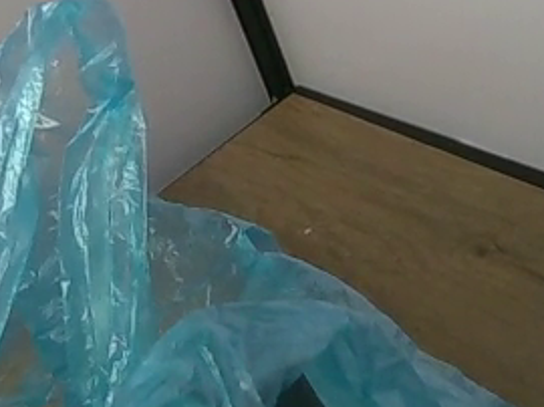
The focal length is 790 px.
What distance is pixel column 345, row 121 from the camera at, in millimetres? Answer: It's 944 mm away.
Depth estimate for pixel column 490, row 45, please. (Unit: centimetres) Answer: 73.6 cm or so.
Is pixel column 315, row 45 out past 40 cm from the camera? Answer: Yes.
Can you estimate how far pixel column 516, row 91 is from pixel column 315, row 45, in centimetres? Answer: That's roughly 29.7 cm.
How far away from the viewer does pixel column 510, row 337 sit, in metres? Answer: 0.650 m from the camera.
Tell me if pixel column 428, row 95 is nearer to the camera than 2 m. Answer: Yes.
